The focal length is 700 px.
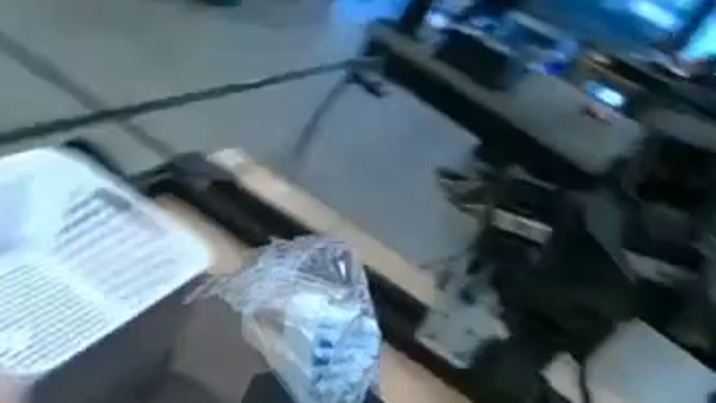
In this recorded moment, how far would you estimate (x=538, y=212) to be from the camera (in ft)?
1.406

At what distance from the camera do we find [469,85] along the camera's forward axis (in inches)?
42.06

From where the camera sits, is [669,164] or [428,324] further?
[428,324]

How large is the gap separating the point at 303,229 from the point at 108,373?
351mm

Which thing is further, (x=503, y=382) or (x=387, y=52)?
(x=387, y=52)

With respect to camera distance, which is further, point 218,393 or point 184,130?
point 184,130

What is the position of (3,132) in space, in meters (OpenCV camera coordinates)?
(-1.169, -0.235, 2.193)

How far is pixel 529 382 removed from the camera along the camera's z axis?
2.045 feet

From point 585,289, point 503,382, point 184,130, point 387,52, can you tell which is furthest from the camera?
point 184,130

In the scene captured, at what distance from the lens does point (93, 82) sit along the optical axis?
283.0 centimetres

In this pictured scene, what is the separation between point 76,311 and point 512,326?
376 mm

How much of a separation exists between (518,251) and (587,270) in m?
0.041

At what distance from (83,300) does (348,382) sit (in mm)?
421

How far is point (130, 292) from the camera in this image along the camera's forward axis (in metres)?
0.464

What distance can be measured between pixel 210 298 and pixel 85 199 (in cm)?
12.0

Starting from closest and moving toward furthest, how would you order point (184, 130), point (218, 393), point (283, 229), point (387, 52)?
point (218, 393) → point (283, 229) → point (387, 52) → point (184, 130)

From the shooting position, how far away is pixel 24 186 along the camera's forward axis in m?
0.454

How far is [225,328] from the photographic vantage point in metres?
0.451

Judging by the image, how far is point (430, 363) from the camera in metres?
0.625

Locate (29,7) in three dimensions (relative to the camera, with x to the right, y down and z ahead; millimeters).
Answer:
(-1548, -921, 3200)

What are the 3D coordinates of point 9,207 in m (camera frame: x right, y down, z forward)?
(-0.236, 0.003, 0.447)

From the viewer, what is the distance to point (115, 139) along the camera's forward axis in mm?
2502

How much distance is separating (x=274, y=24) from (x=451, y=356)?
4.650m
